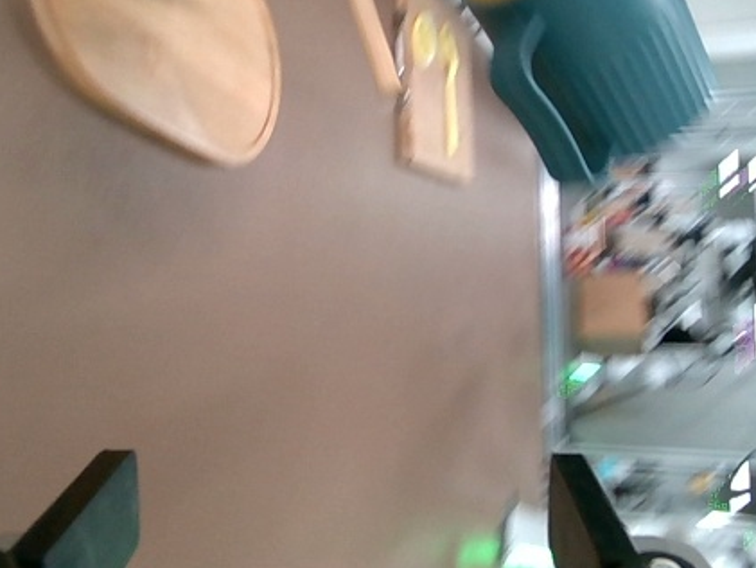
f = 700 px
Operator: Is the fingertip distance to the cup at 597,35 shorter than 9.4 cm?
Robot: no
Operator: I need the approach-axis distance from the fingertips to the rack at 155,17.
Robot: about 21.9 cm
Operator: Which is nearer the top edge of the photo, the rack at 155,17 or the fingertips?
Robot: the rack at 155,17
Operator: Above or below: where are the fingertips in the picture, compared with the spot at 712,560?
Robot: above
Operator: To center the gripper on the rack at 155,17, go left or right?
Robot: left
